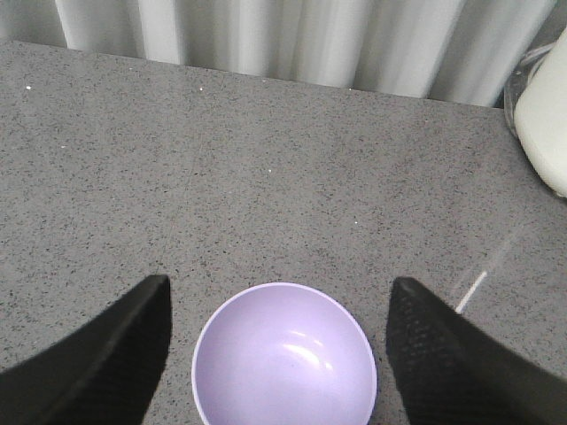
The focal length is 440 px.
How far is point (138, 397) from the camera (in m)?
0.095
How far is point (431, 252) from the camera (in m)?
0.471
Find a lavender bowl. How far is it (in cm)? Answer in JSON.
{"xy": [282, 356], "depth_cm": 36.4}
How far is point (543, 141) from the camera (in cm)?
52.7
